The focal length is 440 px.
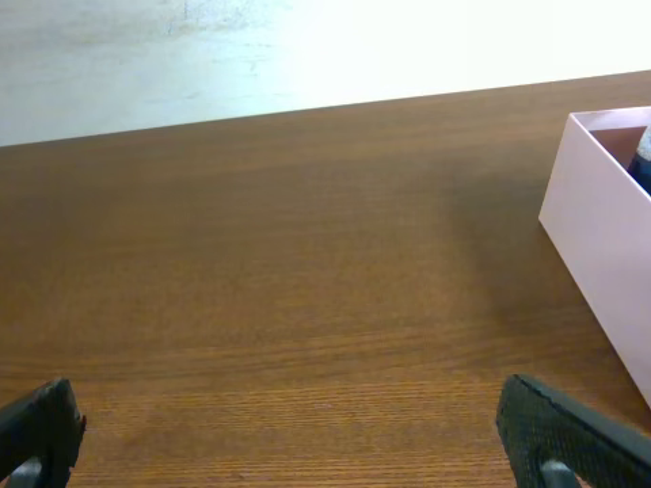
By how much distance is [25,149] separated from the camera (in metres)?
0.602

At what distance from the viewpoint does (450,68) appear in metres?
0.585

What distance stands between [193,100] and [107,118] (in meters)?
0.133

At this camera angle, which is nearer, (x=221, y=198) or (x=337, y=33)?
(x=221, y=198)

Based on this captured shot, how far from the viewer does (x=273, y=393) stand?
27.1cm

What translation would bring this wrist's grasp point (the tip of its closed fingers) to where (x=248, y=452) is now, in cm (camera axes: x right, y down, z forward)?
(-3.6, 8.3, 14.8)

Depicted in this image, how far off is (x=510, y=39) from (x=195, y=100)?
41.8cm

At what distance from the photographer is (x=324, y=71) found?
583mm

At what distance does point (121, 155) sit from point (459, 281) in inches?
17.68

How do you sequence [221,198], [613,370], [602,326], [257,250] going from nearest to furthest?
[613,370]
[602,326]
[257,250]
[221,198]

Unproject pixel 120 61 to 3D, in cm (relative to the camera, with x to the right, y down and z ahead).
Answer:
(-27.5, -24.4, 56.7)

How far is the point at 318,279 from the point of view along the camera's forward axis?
346 mm

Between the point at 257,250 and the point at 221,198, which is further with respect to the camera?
the point at 221,198

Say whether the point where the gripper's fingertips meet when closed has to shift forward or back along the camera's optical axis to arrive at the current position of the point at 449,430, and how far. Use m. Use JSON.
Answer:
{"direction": "forward", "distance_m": 0.152}

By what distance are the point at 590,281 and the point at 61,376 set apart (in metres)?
0.365

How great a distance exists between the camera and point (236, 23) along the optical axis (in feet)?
1.781

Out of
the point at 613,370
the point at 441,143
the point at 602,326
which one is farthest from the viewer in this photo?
the point at 441,143

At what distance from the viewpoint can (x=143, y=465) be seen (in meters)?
0.240

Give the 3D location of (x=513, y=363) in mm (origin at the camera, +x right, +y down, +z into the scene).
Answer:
(114, 73, 276)

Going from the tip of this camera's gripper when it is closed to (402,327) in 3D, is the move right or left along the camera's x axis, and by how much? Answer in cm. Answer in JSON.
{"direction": "right", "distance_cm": 5.9}

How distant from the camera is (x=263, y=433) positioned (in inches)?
9.92

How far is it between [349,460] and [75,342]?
217mm

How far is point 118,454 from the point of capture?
0.246 m

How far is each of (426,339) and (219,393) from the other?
139 mm

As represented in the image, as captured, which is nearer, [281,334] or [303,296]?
[281,334]

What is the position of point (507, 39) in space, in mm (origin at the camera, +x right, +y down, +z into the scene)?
(227, -256, 566)

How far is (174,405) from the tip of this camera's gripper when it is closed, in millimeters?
206
